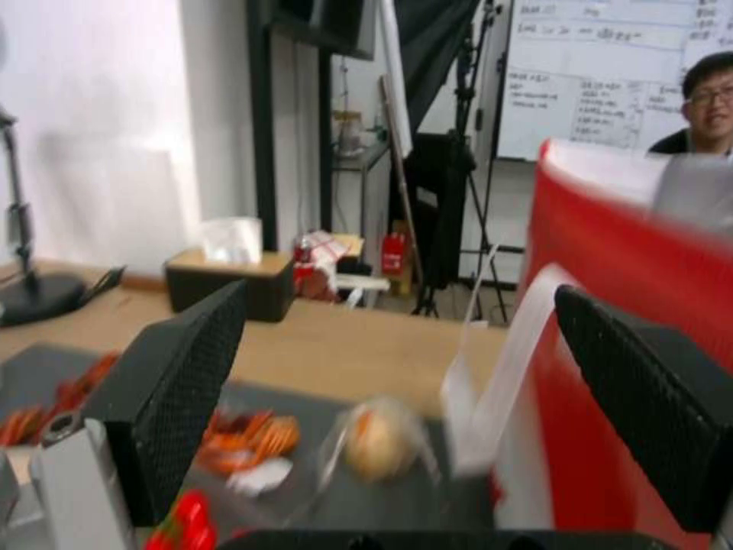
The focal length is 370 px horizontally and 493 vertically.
Taking depth into account, pixel (426, 510) and pixel (43, 386) are 0.561 metres apart.
Pixel (434, 117) and the takeout bag at (627, 252) sit about 2.599 metres from each other.
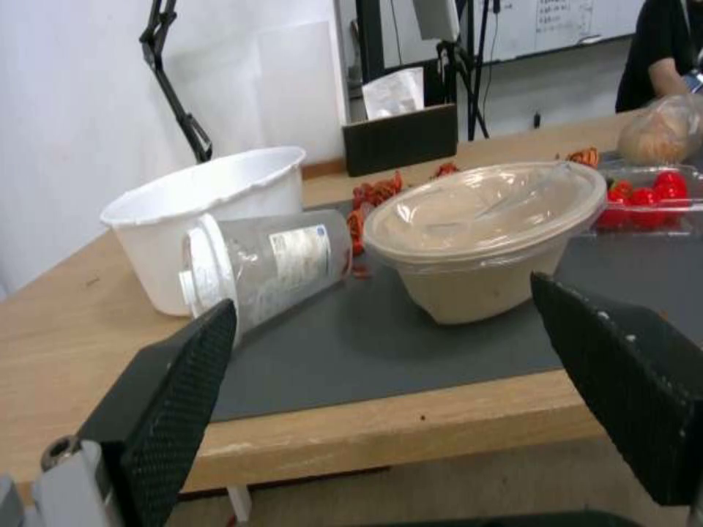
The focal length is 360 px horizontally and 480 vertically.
Taking depth into account, pixel (560, 471) and the translucent white-capped bottle at (263, 268) are 1.099 metres apart.
Pixel (23, 63) and pixel (59, 130) sit about 0.114 metres from each other.
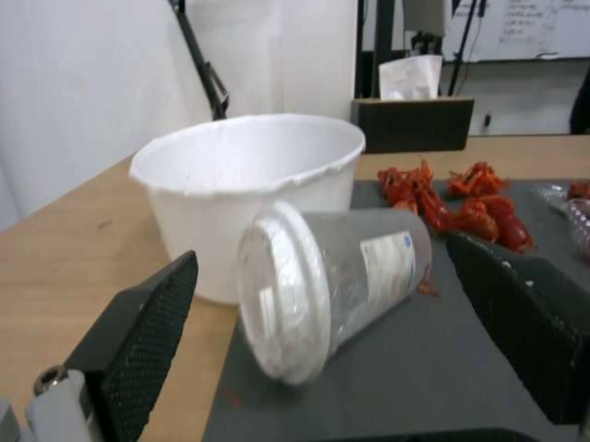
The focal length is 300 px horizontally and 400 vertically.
Taking depth into account, the cup at (326, 288) and pixel (468, 80) are 2.946 metres apart.
Pixel (78, 135) and pixel (85, 320) sit about 0.645 metres from each other.
